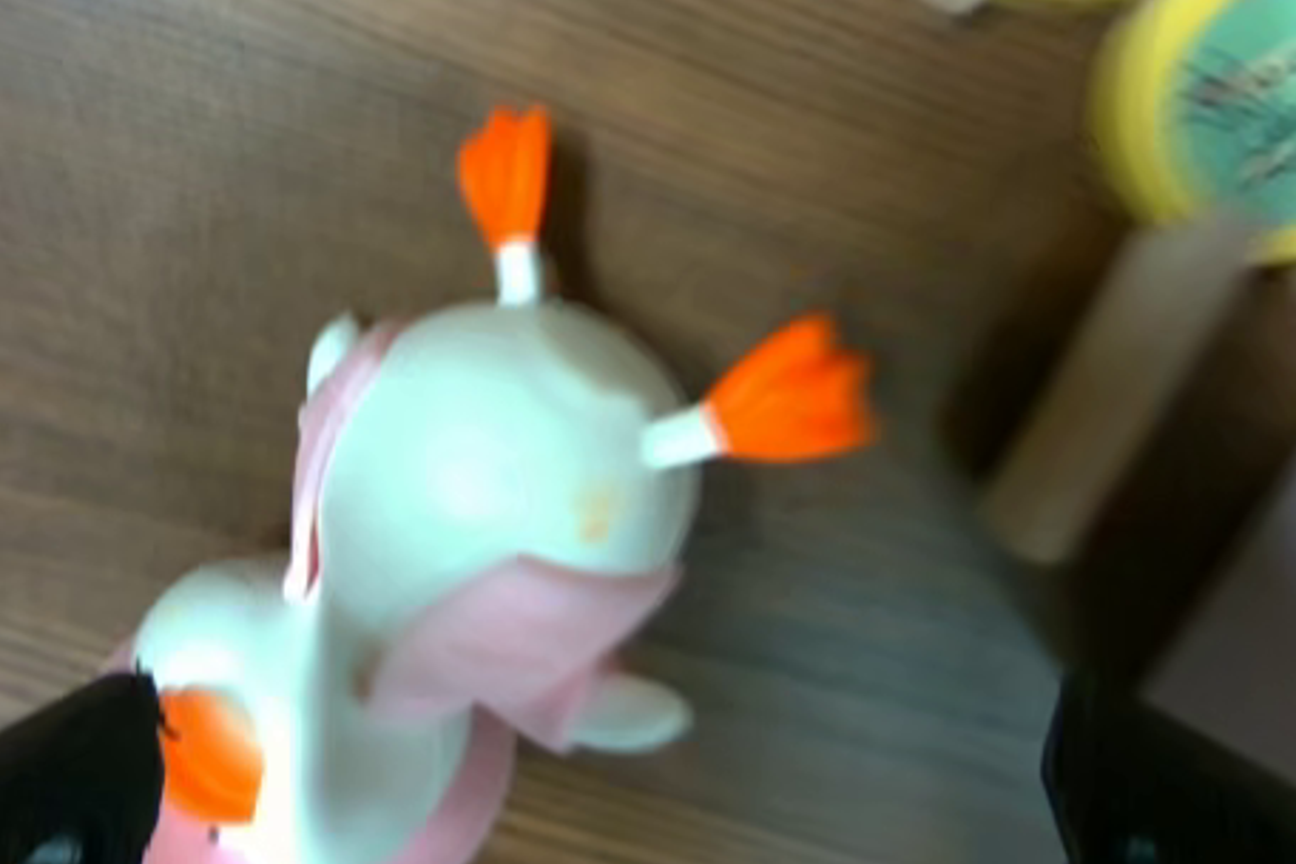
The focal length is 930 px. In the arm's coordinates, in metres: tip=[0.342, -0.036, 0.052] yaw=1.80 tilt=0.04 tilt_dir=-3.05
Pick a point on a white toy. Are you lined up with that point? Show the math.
White toy: at (504, 436)
Where the gripper would land: (602, 607)
Error right in the image ≈ -0.011 m
Error up in the image ≈ 0.021 m
Image right, in the arm's axes = (cos(yaw), sin(yaw)) = (cos(1.80), sin(1.80)) = (-0.227, 0.974)
Image up, in the arm's axes = (-sin(yaw), cos(yaw)) = (-0.974, -0.227)
Move = error right × image right + error up × image up = -0.011 × (-0.227, 0.974) + 0.021 × (-0.974, -0.227) = (-0.018, -0.015) m
Goal = tip + move = (0.342, -0.036) + (-0.018, -0.015) = (0.324, -0.051) m
Distance to move = √((-0.018)² + (-0.015)²) = 0.023 m
Lined up (within 0.02 m)? 0.023 ≥ 0.02, so no
